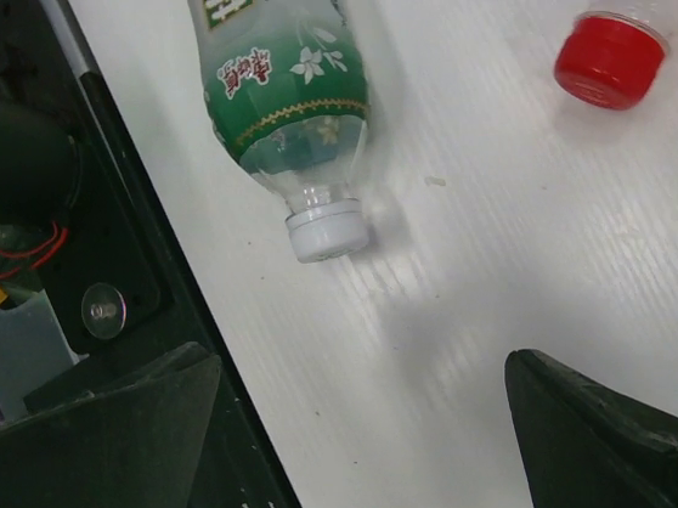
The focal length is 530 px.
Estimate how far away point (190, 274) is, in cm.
27.4
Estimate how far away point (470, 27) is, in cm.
22.0
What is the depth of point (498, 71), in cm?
21.7
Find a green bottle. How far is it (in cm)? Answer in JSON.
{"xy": [280, 57], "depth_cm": 18.1}
